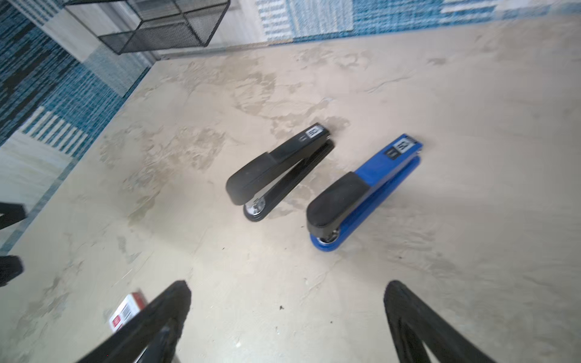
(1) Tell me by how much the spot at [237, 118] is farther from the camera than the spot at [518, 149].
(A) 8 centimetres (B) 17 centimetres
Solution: B
